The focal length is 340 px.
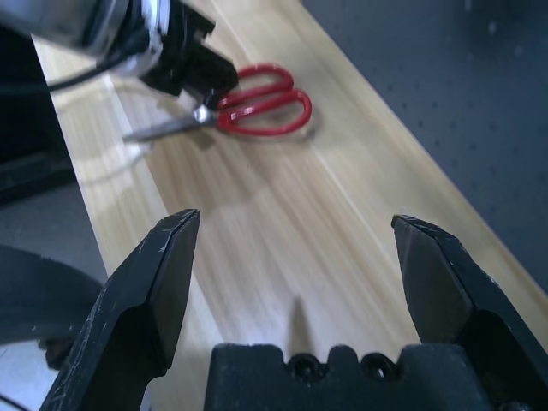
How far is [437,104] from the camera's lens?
0.928 feet

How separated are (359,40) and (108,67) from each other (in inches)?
9.30

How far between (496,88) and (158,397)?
301 mm

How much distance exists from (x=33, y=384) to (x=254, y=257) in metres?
0.72

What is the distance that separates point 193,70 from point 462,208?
24.9cm

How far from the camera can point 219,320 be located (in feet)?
0.73

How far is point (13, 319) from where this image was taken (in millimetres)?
290

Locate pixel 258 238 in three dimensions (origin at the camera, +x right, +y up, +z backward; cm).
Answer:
(-0.8, -2.7, -25.6)

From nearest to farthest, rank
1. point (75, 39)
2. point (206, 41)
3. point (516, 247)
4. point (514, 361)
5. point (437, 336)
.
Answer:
point (514, 361) → point (437, 336) → point (75, 39) → point (516, 247) → point (206, 41)

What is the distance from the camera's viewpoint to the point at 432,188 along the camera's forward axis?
0.29 m

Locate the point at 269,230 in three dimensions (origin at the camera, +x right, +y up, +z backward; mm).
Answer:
(1, -21, -260)

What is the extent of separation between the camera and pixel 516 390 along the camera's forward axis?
0.222ft

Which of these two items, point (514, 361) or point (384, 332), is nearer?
point (514, 361)

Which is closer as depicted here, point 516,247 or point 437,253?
point 437,253

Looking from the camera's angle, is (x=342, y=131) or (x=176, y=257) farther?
(x=342, y=131)

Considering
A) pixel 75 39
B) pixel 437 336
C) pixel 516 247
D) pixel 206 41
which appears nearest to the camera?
pixel 437 336

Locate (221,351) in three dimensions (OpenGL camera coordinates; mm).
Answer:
(-9, -27, -61)

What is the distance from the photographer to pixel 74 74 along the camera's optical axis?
31.2 centimetres

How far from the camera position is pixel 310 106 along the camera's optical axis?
1.008ft

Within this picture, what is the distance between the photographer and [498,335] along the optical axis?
2.87 inches

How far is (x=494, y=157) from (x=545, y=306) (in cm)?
11.8

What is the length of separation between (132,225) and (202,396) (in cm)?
12.6

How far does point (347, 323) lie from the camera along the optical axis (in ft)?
0.76
